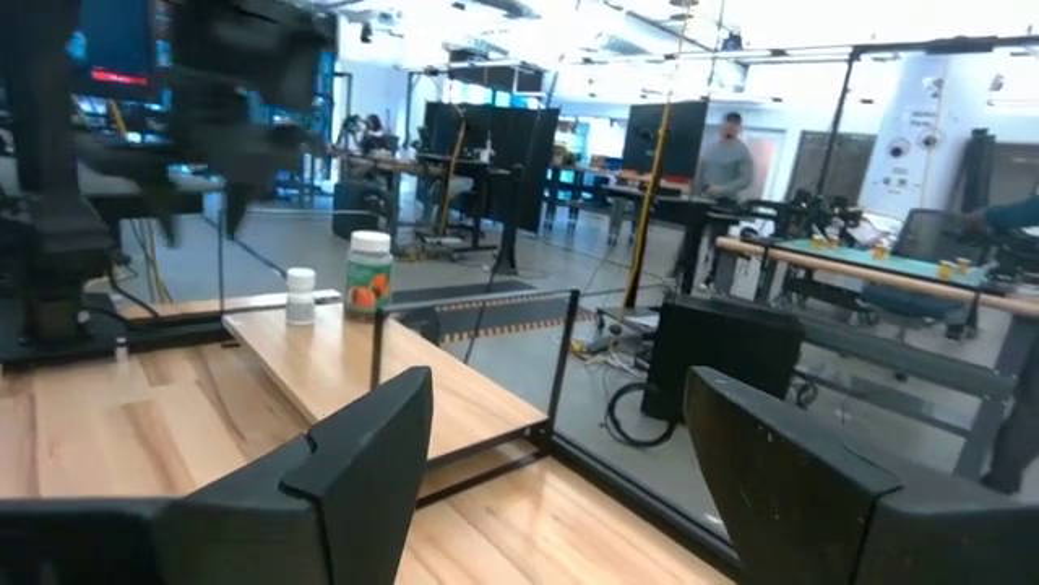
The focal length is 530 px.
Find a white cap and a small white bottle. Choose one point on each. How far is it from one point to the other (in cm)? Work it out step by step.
White cap: pixel (366, 241), depth ≈ 68.6 cm
Small white bottle: pixel (301, 277), depth ≈ 66.2 cm
Gap across the image ≈ 8.9 cm
Depth gap = 68.6 - 66.2 = 2.4 cm
Distance = sqrt(gap across the image^2 + depth gap^2) = sqrt(8.9^2 + 2.4^2) = 9.2 cm
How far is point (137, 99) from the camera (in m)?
0.950
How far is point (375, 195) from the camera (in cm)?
440.5
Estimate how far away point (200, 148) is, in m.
0.430
